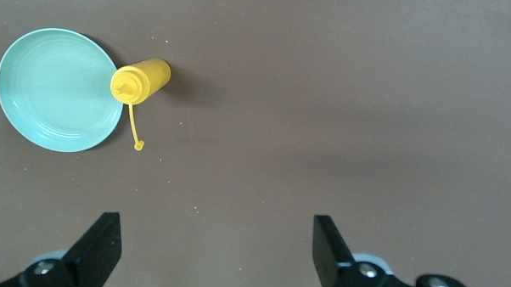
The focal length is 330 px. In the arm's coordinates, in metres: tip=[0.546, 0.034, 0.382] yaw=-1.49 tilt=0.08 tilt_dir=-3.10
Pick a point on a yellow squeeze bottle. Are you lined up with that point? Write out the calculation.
Yellow squeeze bottle: pixel (136, 81)
Spot straight below the gripper: (233, 94)
Error right in the image ≈ -0.112 m
Error up in the image ≈ 0.041 m
Image right, in the arm's axes = (cos(yaw), sin(yaw)) = (cos(-1.49), sin(-1.49)) = (0.081, -0.997)
Image up, in the arm's axes = (-sin(yaw), cos(yaw)) = (0.997, 0.081)
Move = error right × image right + error up × image up = -0.112 × (0.081, -0.997) + 0.041 × (0.997, 0.081) = (0.032, 0.115) m
Goal = tip + move = (0.546, 0.034) + (0.032, 0.115) = (0.578, 0.149) m
Length of the move = √(0.032² + 0.115²) = 0.119 m
Lined up (within 0.02 m)? 0.119 ≥ 0.02, so no
